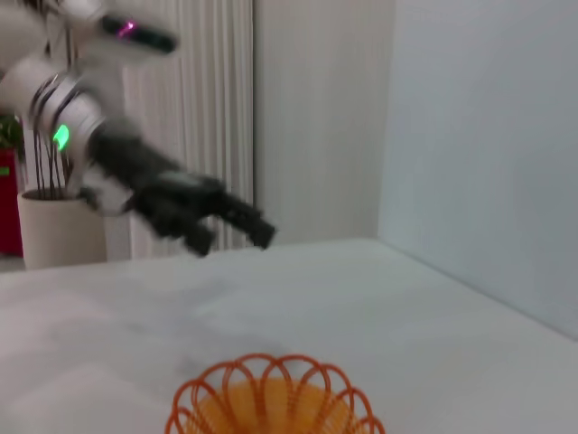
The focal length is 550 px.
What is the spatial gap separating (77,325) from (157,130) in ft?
3.880

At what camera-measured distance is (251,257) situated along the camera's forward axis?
76.3 centimetres

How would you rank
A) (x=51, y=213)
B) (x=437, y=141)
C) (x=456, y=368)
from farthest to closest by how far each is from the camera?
(x=51, y=213) > (x=437, y=141) > (x=456, y=368)

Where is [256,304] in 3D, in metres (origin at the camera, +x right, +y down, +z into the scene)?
(-0.042, 0.095, 0.600)

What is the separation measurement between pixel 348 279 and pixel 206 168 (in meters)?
1.113

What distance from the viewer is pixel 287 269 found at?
28.08 inches

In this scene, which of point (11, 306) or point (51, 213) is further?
point (51, 213)

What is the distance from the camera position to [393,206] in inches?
31.69

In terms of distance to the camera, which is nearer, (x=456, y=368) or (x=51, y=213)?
(x=456, y=368)

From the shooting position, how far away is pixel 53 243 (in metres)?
2.047

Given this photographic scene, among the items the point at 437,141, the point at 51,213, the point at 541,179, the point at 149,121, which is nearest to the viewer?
the point at 541,179

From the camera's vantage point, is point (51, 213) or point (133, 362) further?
point (51, 213)

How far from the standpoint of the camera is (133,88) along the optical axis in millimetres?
1592

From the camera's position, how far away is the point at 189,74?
1594 millimetres

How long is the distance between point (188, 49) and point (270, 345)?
1251 millimetres

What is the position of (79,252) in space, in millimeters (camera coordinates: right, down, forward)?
(-812, 131, 2083)

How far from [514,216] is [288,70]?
3.145ft

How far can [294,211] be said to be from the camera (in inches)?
58.69

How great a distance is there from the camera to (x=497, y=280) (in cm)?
62.1

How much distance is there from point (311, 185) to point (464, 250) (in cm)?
73.3

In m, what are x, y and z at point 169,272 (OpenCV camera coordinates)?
(-0.159, 0.069, 0.696)

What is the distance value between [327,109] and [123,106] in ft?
2.349

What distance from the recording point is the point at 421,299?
618 mm
